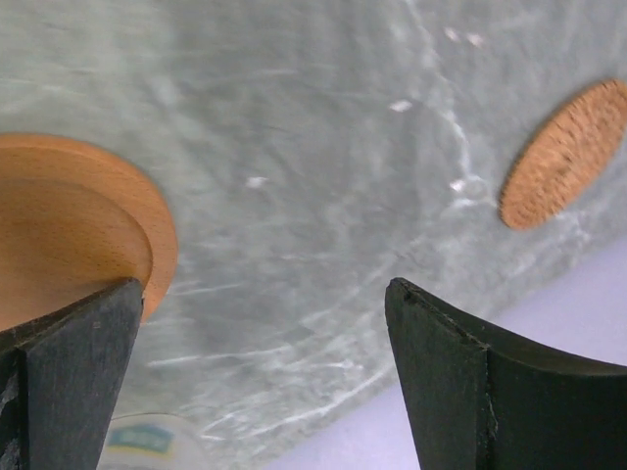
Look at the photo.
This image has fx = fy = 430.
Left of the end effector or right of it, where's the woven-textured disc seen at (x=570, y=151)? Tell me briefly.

Confirmed: right.

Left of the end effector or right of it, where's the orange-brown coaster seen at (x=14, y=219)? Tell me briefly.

Confirmed: left.

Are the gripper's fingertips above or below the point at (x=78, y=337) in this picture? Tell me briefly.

In the picture, the gripper's fingertips are above the point at (x=78, y=337).

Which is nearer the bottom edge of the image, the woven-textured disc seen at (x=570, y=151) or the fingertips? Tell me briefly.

The fingertips are nearer the bottom of the image than the woven-textured disc seen at (x=570, y=151).

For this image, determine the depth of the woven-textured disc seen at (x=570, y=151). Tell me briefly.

It's roughly 24.5 cm from the lens.

